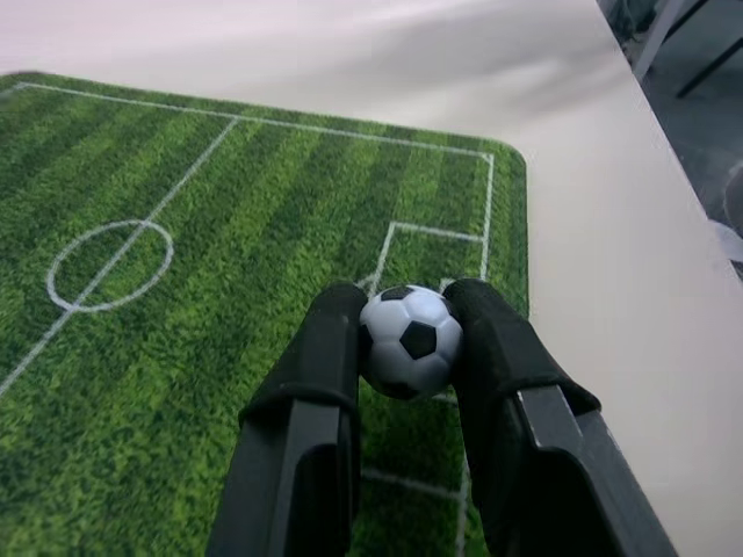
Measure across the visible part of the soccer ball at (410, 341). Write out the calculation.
Real size ≈ 2.2 cm
Edge pixels: (410, 286), (410, 398)
Size in the image = 398 − 286 = 112 px
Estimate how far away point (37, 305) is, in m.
0.118
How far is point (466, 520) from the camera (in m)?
0.084
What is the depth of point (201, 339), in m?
0.112
